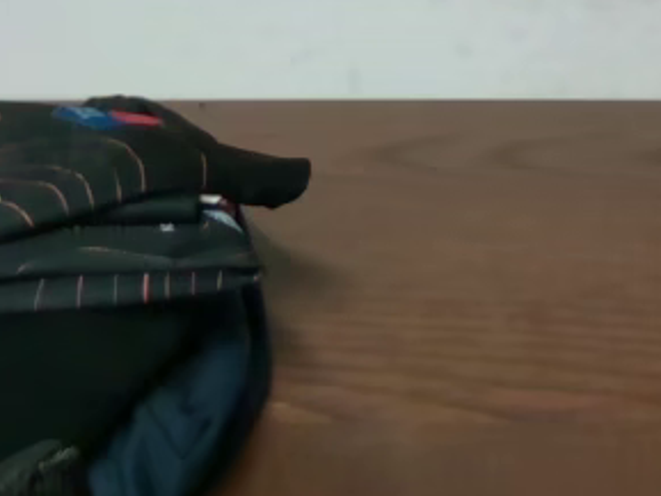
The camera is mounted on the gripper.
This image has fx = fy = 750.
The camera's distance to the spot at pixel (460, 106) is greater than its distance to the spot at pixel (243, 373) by 11.7 in.
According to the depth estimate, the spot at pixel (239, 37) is 23.6 in from the camera.
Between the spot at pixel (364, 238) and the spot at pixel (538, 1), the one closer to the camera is the spot at pixel (364, 238).
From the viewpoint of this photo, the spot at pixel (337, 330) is 14.8 in away.
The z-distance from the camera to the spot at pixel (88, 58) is 24.8 in.
